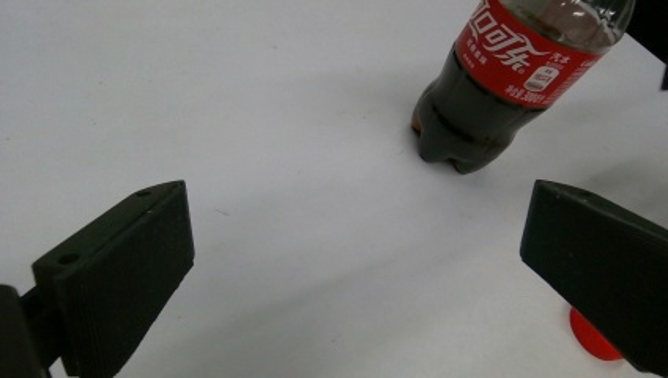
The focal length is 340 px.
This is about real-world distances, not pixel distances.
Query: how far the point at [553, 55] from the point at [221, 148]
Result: 16.5 cm.
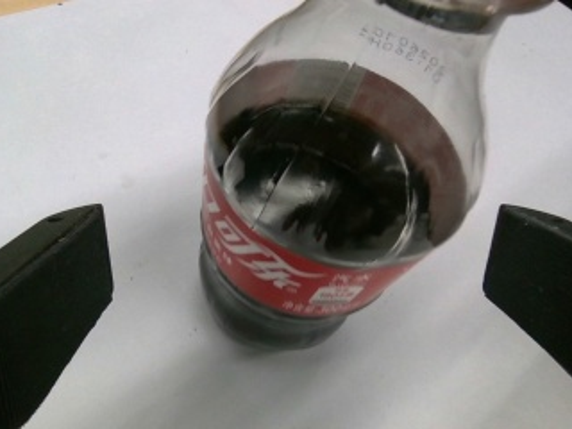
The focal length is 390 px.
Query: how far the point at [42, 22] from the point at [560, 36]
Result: 39.2 cm.
